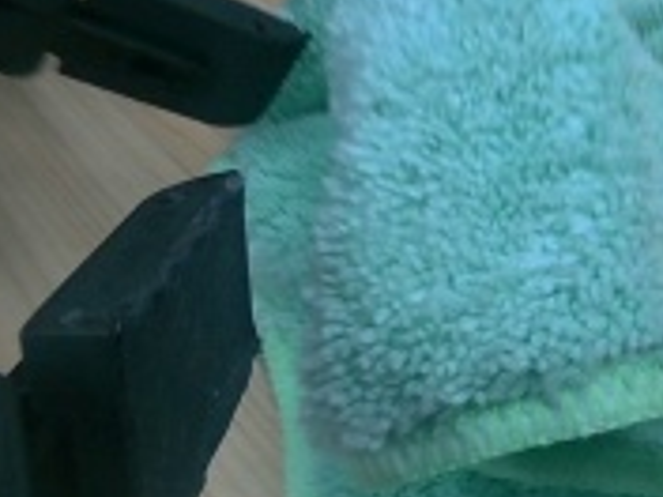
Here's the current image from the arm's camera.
[request] How far into the scene is the towel near [499, 193], counting from the camera? [centimeters] Round it. Tell me briefly.
[reply] The camera is 9 cm from the towel near [499, 193].
[request] For the log: distance between the towel near [499, 193] and the point at [197, 160]? [centimeters] Round it. Tell me briefly.
[reply] I get 13 cm.
[request] Distance of the point at [487, 476] from the lens? [centimeters] Round it. Tell me briefly.
[reply] About 14 cm.
[request] If I'm looking through this camera, how far away is the point at [476, 404]? [centimeters] Round it. Tell me briefly.
[reply] Somewhere near 9 cm.
[request] How far from the camera would you say the point at [190, 269] is? [centimeters] Round it. Tell me briefly.
[reply] It's about 8 cm away.
